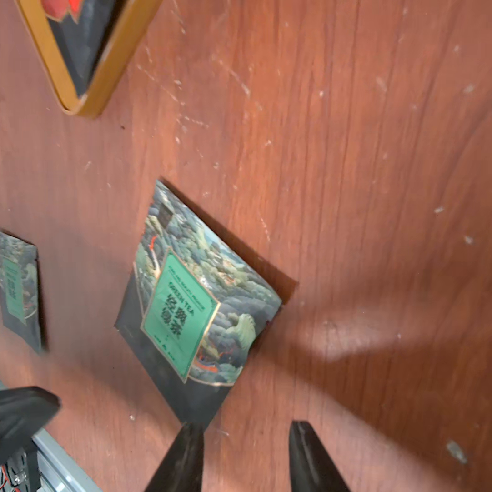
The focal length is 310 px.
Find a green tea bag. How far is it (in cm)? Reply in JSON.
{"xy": [15, 253], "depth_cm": 24.8}
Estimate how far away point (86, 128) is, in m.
0.165
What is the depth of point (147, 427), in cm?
17.9
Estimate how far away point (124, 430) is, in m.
0.197
